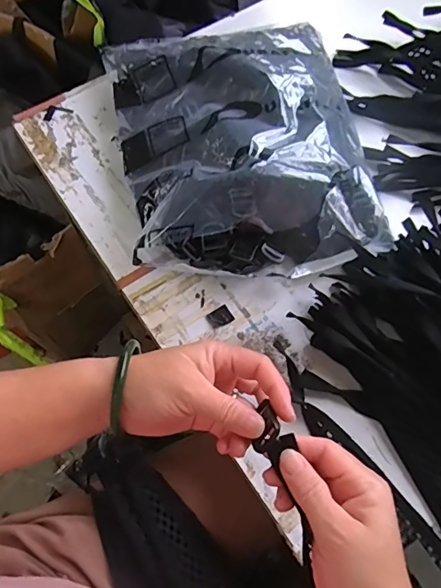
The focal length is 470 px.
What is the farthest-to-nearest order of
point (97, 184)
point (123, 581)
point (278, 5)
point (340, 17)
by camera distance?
1. point (340, 17)
2. point (278, 5)
3. point (97, 184)
4. point (123, 581)

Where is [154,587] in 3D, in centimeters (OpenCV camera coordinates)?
(-6.0, 26.7, 42.5)

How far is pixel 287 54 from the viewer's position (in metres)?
0.53

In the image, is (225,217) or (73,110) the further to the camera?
(73,110)

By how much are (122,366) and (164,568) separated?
0.734 feet

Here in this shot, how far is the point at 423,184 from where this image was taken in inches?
20.73

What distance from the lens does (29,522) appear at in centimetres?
46.6

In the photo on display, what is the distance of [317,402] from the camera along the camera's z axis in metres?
0.44

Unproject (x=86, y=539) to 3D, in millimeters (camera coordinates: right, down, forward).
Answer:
(-126, 230, 438)

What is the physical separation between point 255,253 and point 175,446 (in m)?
0.21

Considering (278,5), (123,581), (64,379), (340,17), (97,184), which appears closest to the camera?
(64,379)

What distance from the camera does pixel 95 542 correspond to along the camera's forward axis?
17.33 inches

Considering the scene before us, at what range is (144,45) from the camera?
22.23 inches

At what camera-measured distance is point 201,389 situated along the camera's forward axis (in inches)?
12.84

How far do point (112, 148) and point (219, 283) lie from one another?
216 mm

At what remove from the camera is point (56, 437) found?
0.34 m

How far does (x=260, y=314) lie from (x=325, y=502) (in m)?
0.22

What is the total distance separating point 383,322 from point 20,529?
1.345 feet

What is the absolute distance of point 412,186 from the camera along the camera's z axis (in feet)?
1.74

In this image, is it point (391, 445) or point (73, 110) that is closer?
point (391, 445)

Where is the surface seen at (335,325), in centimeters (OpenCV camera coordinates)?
(11.2, 3.1, 45.6)

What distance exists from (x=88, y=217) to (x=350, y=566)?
41.2 centimetres

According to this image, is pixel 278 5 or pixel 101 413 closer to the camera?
pixel 101 413
